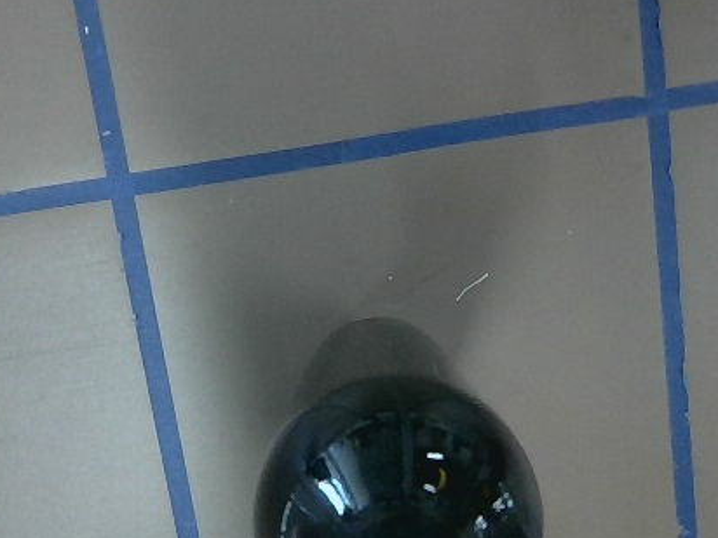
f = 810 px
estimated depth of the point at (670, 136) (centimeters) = 36.9
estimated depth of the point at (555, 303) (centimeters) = 37.7
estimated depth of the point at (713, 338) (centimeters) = 38.6
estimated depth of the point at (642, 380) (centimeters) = 38.7
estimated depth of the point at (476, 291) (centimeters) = 37.4
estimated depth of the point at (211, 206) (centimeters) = 35.8
